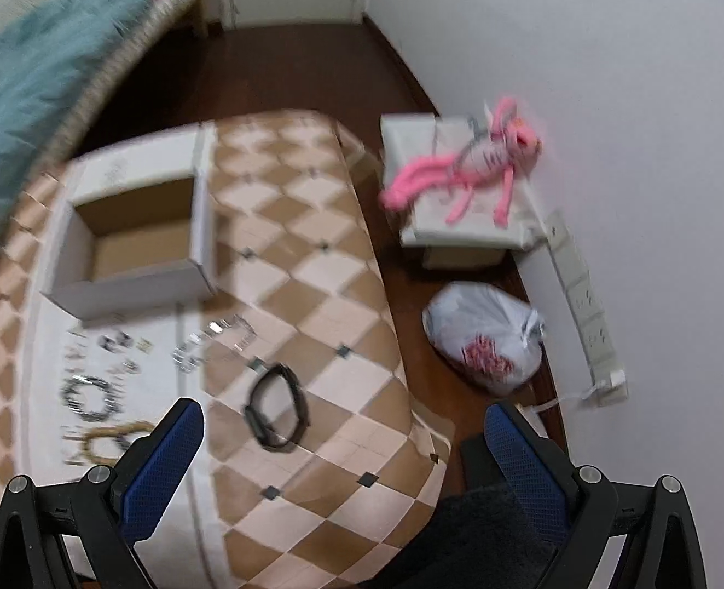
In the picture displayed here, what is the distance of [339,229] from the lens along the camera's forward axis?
37.6cm

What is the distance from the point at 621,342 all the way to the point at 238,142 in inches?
29.78

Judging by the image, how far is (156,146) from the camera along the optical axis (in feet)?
1.340

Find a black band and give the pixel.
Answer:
(276,413)

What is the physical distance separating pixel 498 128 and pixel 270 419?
783 mm

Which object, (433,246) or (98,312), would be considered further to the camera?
(433,246)

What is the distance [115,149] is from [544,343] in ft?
3.253

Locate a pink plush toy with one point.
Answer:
[471, 165]

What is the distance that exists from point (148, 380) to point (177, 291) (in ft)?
0.306

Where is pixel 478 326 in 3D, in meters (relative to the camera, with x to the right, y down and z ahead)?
(0.246, 0.067, 0.681)

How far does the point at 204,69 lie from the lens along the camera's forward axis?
4.206 feet

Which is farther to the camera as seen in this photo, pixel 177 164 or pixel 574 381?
pixel 574 381

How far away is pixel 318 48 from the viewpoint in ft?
4.819

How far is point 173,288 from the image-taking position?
0.279 m

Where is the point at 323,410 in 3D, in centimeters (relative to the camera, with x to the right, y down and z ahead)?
(-3.3, 10.2, 28.4)

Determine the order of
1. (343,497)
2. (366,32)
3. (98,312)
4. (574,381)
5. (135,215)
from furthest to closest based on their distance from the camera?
(366,32) → (574,381) → (135,215) → (98,312) → (343,497)

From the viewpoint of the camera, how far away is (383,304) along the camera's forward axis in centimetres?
34.3

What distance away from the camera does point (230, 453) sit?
0.844 ft

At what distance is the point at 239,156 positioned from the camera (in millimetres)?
413

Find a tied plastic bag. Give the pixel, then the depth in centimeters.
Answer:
(486, 343), 64.1 centimeters
